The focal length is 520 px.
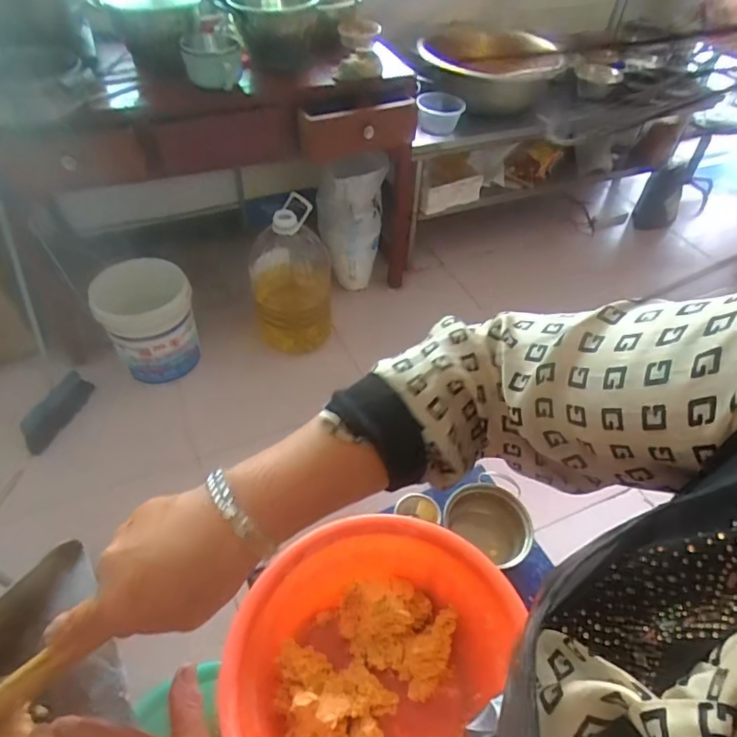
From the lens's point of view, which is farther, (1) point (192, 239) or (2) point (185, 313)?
(1) point (192, 239)

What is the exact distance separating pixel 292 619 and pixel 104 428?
1.05 m

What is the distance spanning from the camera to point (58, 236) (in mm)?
1800

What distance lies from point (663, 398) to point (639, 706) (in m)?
0.14

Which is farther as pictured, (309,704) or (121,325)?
(121,325)

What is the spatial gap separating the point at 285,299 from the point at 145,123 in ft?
2.11

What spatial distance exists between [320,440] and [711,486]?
20.6 cm

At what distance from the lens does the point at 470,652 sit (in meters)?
0.82

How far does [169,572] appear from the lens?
28.5 cm

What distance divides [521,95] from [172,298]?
1389 mm

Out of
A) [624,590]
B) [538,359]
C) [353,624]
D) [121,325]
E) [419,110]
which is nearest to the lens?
[624,590]

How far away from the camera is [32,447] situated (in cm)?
153.4

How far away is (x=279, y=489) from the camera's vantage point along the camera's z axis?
0.31 m

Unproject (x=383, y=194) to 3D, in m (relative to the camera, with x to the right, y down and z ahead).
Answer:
(0.055, -0.646, 1.913)

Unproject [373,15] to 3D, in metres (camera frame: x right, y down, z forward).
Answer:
(0.014, -1.123, 1.641)

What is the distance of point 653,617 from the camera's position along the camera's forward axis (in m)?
0.22

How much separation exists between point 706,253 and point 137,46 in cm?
234.8

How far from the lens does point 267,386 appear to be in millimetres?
1773

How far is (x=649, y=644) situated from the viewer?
21.0cm

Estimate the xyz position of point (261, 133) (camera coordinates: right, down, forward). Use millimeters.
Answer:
(-323, -707, 1553)

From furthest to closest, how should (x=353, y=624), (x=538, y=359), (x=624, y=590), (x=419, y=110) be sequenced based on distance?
(x=419, y=110) → (x=353, y=624) → (x=538, y=359) → (x=624, y=590)

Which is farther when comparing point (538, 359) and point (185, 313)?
point (185, 313)

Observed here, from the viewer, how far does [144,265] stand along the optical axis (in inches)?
60.32
